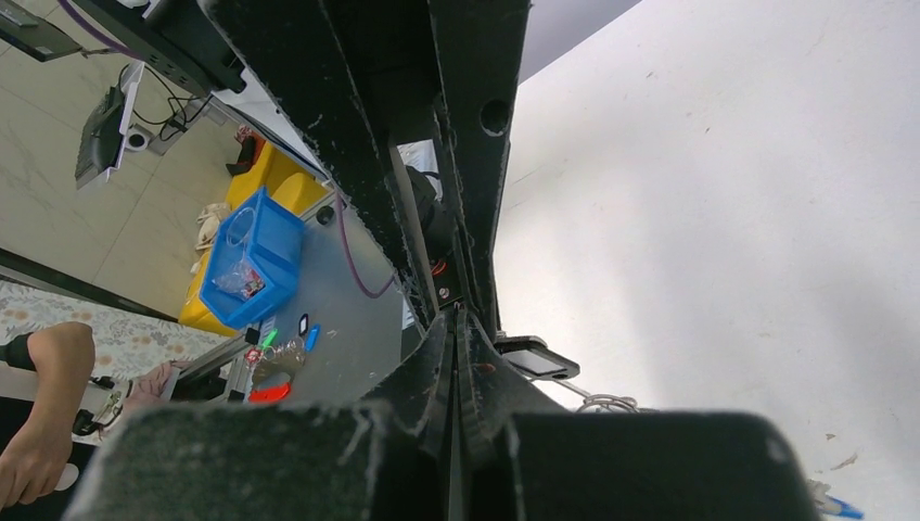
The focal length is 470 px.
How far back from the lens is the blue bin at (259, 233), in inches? Around 33.9 in
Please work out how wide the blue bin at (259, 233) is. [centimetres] Around 24.3 cm
